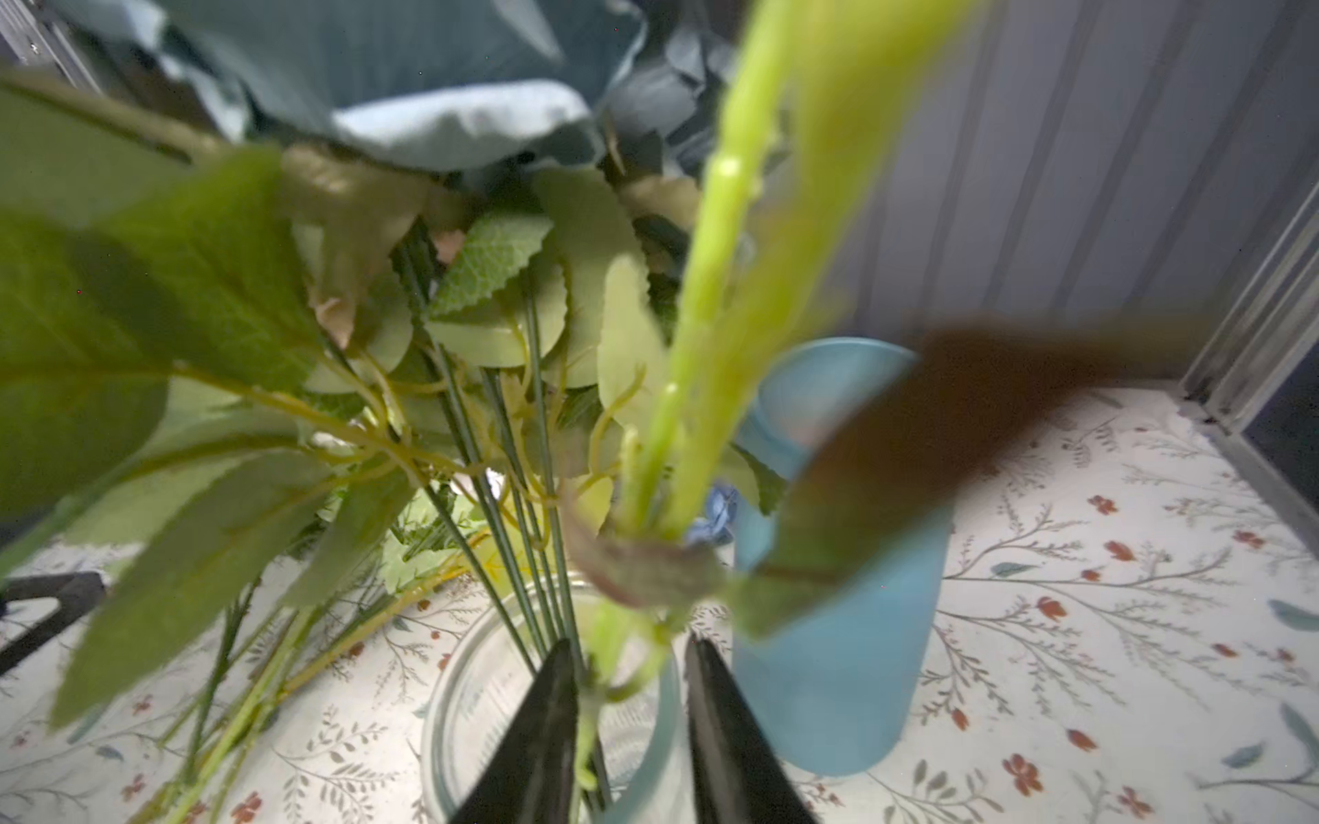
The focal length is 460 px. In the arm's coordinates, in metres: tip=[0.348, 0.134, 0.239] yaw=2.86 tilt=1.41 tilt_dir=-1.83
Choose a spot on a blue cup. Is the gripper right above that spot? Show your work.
Blue cup: pixel (843, 643)
Where the gripper would land: below the image
Gap right in the image ≈ 0.069 m
Gap up in the image ≈ 0.045 m
Image right, in the arm's axes = (cos(yaw), sin(yaw)) = (cos(2.86), sin(2.86)) = (-0.961, 0.278)
Image up, in the arm's axes = (-sin(yaw), cos(yaw)) = (-0.278, -0.961)
Move = gap right × image right + gap up × image up = 0.069 × (-0.961, 0.278) + 0.045 × (-0.278, -0.961) = (-0.079, -0.024) m
Goal = tip + move = (0.348, 0.134) + (-0.079, -0.024) = (0.269, 0.110) m
Length of the move = √((-0.079)² + (-0.024)²) = 0.083 m
Lined up (within 0.02 m)? 0.083 ≥ 0.02, so no
